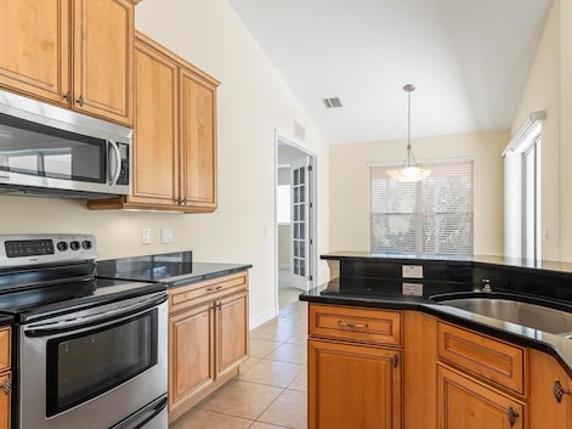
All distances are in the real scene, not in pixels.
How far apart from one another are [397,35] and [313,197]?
3.00 m

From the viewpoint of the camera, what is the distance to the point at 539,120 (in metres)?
3.39

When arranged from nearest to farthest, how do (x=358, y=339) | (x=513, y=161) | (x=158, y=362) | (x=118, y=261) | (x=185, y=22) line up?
(x=358, y=339) → (x=158, y=362) → (x=118, y=261) → (x=185, y=22) → (x=513, y=161)

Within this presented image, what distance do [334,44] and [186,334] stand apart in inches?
138

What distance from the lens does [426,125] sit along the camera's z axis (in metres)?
5.80

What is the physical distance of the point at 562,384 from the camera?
0.90 metres

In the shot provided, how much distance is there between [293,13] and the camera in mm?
3837

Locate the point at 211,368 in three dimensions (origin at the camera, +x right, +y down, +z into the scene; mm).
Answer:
(-506, 1086, 2530)

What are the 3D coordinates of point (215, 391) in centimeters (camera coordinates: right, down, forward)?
(-51, 133, 269)

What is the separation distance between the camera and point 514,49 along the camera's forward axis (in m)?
3.56

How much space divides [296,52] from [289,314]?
336 cm

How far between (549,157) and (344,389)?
2.95 meters

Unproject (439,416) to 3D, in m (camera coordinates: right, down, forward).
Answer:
(0.65, 0.85, 1.41)

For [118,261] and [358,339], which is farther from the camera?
[118,261]

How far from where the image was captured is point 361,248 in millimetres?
6620

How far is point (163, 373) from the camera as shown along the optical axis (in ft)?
6.91

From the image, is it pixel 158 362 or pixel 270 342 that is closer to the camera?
pixel 158 362

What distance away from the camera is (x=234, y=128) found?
154 inches

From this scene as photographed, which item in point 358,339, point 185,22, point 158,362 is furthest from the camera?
point 185,22

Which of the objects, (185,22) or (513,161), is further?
(513,161)

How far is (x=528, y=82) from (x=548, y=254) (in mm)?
2216

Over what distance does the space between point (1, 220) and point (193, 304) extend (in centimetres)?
109

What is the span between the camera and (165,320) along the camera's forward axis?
84.0 inches
